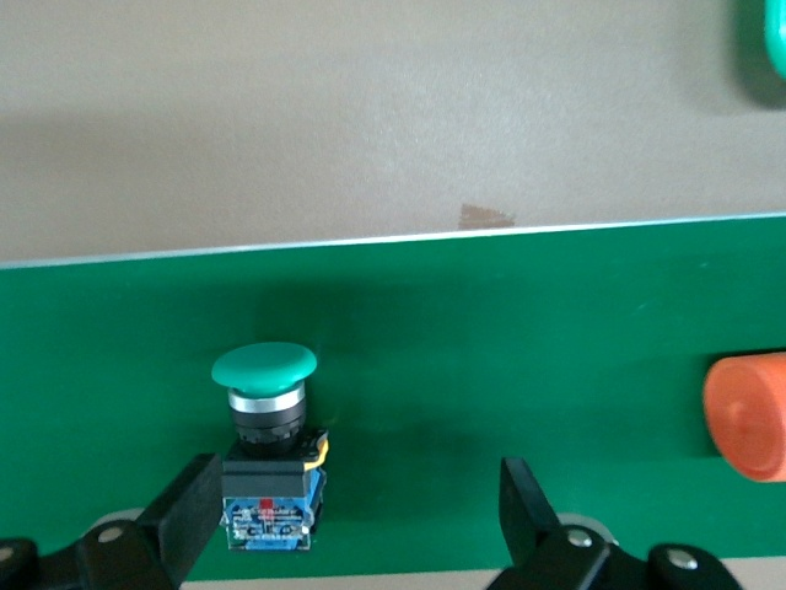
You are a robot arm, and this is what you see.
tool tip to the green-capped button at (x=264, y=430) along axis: 0.5 inches
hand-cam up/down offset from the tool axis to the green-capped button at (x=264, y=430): Up: 0.3 inches
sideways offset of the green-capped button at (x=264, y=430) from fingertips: Left: 1.5 inches
